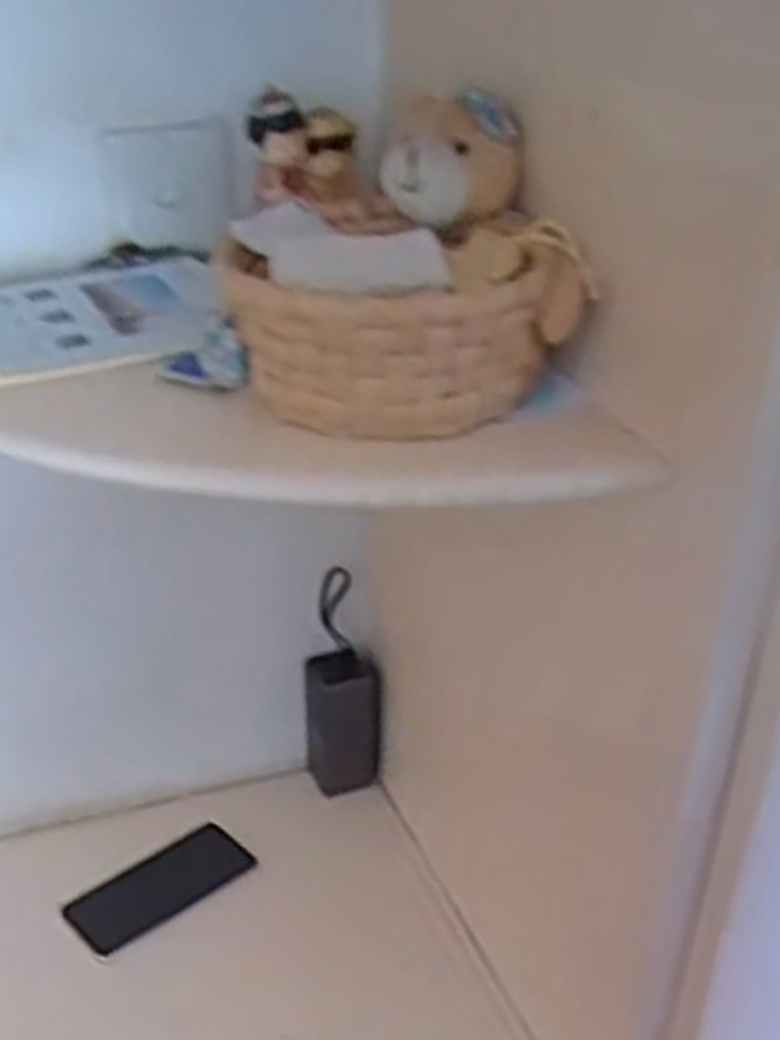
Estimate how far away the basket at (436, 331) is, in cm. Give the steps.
Edges: (254, 395), (573, 236)
Physical span across the view ≈ 19.2 cm
Span in the image = √((573 - 254)² + (395 - 236)²) = 356 px
Focal length ≈ 1190 px
Depth = focal length · physical span / span in the image = 1190 · 19.2 / 356 = 64.2 cm
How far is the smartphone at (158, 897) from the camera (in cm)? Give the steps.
Edges: (76, 936), (238, 841)
Physical span across the view ≈ 15.8 cm
Span in the image = √((238 - 76)² + (936 - 841)²) = 188 px
Depth = focal length · physical span / span in the image = 1190 · 15.8 / 188 = 100.0 cm
